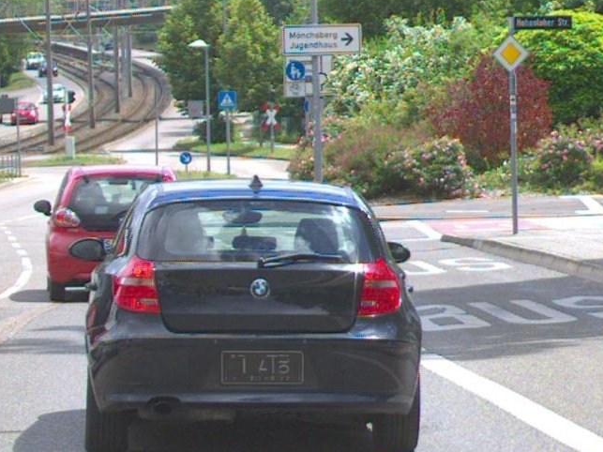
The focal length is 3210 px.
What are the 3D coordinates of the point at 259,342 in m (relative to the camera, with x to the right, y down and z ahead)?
(-0.20, 0.56, 15.43)

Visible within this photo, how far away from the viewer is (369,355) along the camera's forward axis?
1549cm

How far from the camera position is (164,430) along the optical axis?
1595cm

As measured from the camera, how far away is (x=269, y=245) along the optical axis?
682 inches

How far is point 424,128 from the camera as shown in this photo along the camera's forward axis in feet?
236

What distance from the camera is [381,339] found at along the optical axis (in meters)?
15.5

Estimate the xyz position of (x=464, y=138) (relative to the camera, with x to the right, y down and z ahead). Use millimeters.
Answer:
(3449, -1842, 67975)

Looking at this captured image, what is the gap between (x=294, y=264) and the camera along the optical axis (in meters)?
15.6

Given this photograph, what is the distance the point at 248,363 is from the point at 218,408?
0.90ft

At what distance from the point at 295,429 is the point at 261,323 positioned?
3.11ft

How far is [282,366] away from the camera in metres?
15.4

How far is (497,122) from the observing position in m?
67.2

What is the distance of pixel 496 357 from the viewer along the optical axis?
24712 mm

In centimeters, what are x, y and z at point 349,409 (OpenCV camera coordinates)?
(23, 88, 1548)
